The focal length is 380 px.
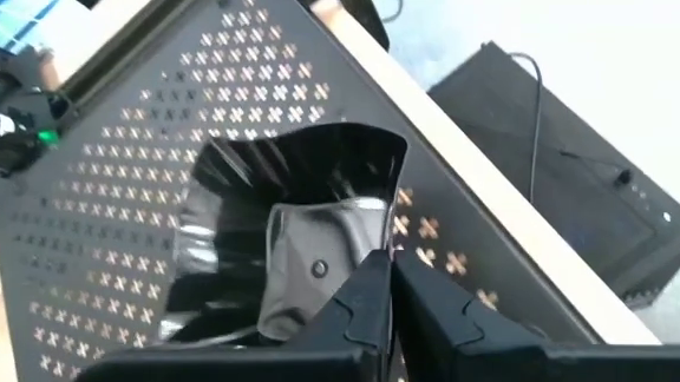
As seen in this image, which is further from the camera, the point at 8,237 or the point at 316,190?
the point at 8,237

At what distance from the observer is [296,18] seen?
0.629ft

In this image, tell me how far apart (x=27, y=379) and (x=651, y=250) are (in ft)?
2.09

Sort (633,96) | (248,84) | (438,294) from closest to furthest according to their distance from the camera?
(438,294) < (248,84) < (633,96)

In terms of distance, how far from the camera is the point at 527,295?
0.12 meters

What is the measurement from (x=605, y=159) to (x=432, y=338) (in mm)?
597

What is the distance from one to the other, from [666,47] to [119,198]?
118.2cm

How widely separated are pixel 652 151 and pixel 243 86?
3.298 ft

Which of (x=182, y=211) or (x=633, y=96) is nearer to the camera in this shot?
(x=182, y=211)

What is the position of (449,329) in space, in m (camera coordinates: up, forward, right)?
(-0.023, 0.061, 0.018)

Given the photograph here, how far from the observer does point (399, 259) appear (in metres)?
0.10

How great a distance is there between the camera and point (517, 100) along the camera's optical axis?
1.990ft

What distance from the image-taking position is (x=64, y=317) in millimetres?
196

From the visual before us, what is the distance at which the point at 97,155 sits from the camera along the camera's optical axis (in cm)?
22.1

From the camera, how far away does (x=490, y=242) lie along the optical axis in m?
0.13

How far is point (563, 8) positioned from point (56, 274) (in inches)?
48.37

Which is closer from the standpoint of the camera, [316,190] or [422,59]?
[316,190]

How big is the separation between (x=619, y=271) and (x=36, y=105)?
783 millimetres

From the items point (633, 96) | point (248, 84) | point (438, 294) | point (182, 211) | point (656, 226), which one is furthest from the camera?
point (633, 96)

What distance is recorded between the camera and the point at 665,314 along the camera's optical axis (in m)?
0.74

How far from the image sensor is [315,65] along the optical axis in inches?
7.02

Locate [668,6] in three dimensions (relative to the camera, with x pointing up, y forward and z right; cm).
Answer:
(45.5, 90.6, 80.9)

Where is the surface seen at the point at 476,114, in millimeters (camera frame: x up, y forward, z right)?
(126, 627, 227)
